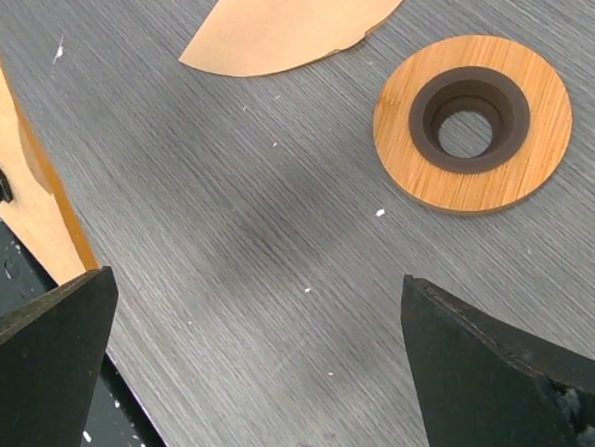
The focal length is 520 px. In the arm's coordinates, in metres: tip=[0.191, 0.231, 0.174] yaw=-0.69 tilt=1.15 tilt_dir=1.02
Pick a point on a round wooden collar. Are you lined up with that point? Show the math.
Round wooden collar: pixel (483, 74)
Going straight down, the gripper lands at: (343, 321)
Offset right in the picture ~ 0.085 m
Offset up in the picture ~ 0.127 m
Picture right, in the arm's axes = (cos(yaw), sin(yaw)) = (cos(-0.69), sin(-0.69)) = (0.771, -0.637)
Picture up, in the arm's axes = (-sin(yaw), cos(yaw)) = (0.637, 0.771)
Move = offset right * picture right + offset up * picture up = 0.085 * (0.771, -0.637) + 0.127 * (0.637, 0.771) = (0.146, 0.044) m
Target = tip + move = (0.191, 0.231) + (0.146, 0.044) = (0.337, 0.275) m
Length of the move = sqrt(0.146**2 + 0.044**2) = 0.152 m
Lined up (within 0.02 m)? 0.152 >= 0.02, so no
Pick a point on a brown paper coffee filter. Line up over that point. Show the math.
Brown paper coffee filter: pixel (302, 2)
Going straight down, the gripper lands at: (343, 321)
Offset right in the picture ~ -0.018 m
Offset up in the picture ~ 0.208 m
Picture right, in the arm's axes = (cos(yaw), sin(yaw)) = (cos(-0.69), sin(-0.69)) = (0.771, -0.637)
Picture up, in the arm's axes = (-sin(yaw), cos(yaw)) = (0.637, 0.771)
Move = offset right * picture right + offset up * picture up = -0.018 * (0.771, -0.637) + 0.208 * (0.637, 0.771) = (0.119, 0.172) m
Target = tip + move = (0.191, 0.231) + (0.119, 0.172) = (0.310, 0.403) m
Length of the move = sqrt(0.119**2 + 0.172**2) = 0.209 m
Lined up already (within 0.02 m)? 0.209 >= 0.02, so no
